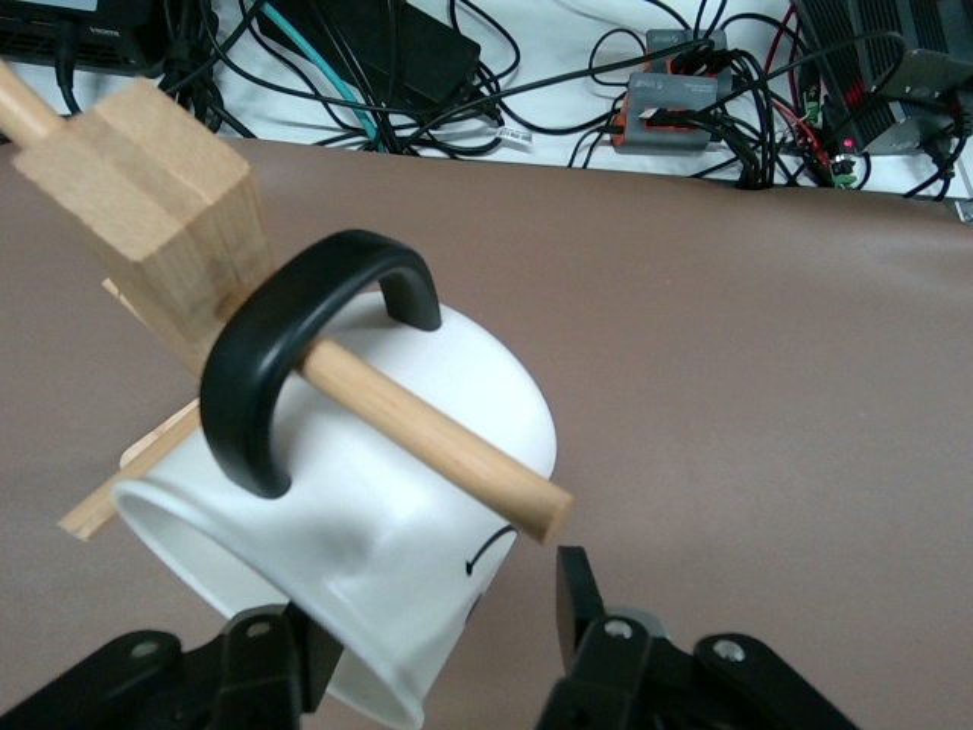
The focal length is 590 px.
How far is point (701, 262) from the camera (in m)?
0.546
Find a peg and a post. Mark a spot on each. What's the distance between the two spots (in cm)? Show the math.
Peg: pixel (424, 441), depth ≈ 10.6 cm
Post: pixel (158, 198), depth ≈ 9.5 cm
Gap in the image plane ≈ 5.9 cm
Depth gap = 10.6 − 9.5 = 1.1 cm
Straight-line distance = √(gap in the image plane² + depth gap²) = √(5.9² + 1.1²) = 6.0 cm
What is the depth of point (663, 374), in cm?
50.1
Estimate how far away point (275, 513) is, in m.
0.121
